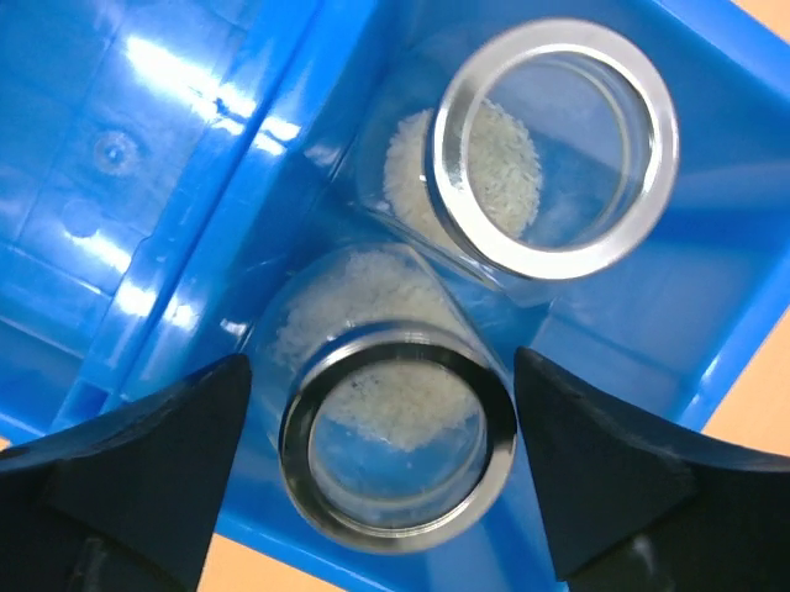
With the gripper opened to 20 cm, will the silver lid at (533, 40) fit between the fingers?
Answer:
yes
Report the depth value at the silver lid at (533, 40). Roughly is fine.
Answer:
That's 0.12 m.
